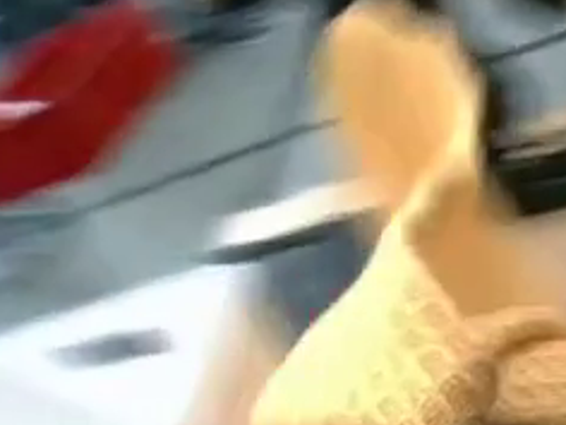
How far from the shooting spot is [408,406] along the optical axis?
8.9cm

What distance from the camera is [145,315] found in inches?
21.39

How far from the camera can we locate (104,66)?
198.2cm

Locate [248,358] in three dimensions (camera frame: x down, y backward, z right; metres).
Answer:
(0.093, -0.491, -0.021)

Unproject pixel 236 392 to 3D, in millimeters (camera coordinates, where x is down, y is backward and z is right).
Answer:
(109, -467, -27)

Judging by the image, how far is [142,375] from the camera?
575 millimetres

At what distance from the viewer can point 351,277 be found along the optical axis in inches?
28.49

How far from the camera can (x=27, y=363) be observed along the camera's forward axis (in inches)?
23.65

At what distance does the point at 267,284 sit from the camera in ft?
2.579

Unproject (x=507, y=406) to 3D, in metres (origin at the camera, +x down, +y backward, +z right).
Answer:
(0.025, -0.095, 0.029)

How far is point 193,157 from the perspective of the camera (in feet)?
11.303

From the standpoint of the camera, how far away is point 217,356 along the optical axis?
45.8cm
